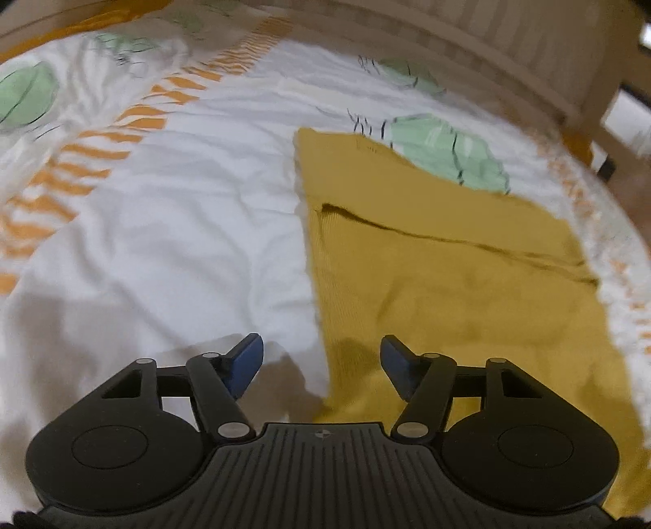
- Point (490, 39) further away than point (203, 339)?
[A] No
[B] Yes
- B
- Point (483, 292) further away than point (357, 72)?
[A] Yes
[B] No
- B
- Point (90, 106) further away than point (413, 253)?
[A] Yes
[B] No
- A
- How far back from the lens is point (193, 129)?
[A] 11 inches
[B] 20 inches
- A
